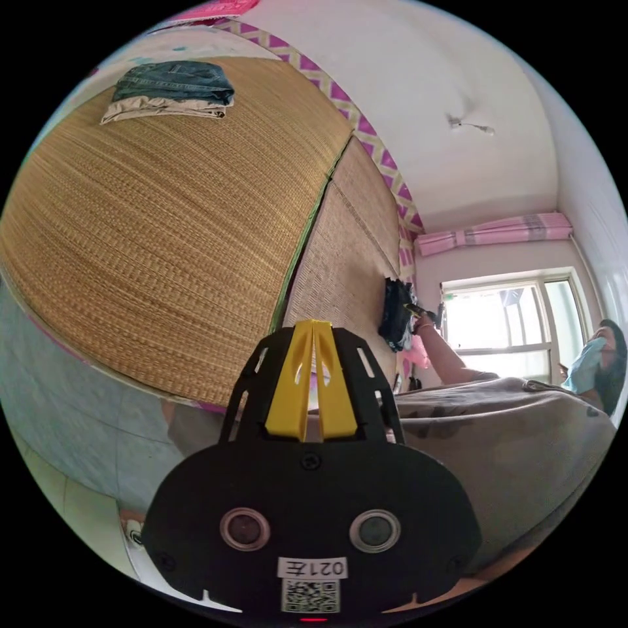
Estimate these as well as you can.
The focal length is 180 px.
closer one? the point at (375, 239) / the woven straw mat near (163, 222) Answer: the woven straw mat near (163, 222)
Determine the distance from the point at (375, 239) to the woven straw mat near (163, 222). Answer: 128 centimeters
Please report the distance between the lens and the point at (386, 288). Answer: 127 centimeters
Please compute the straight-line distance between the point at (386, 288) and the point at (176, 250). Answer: 125 centimeters
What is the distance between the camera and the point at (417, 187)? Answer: 184 centimeters
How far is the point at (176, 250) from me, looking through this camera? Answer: 32 centimeters
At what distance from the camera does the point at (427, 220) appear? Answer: 227 centimeters
